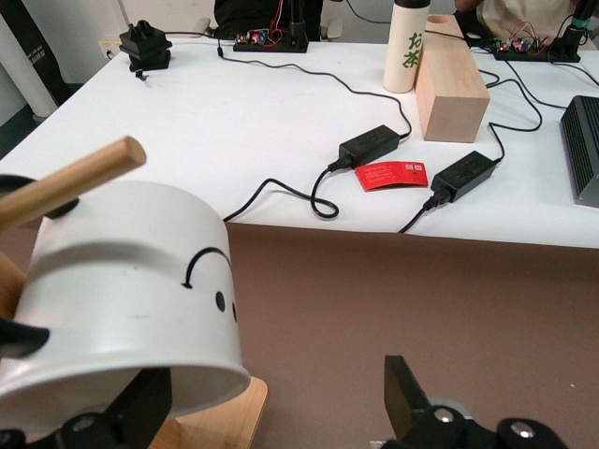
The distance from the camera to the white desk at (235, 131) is 28.1 inches.
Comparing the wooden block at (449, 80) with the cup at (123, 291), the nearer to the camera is the cup.
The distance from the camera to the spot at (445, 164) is 25.1 inches.
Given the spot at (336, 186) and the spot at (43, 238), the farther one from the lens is the spot at (336, 186).
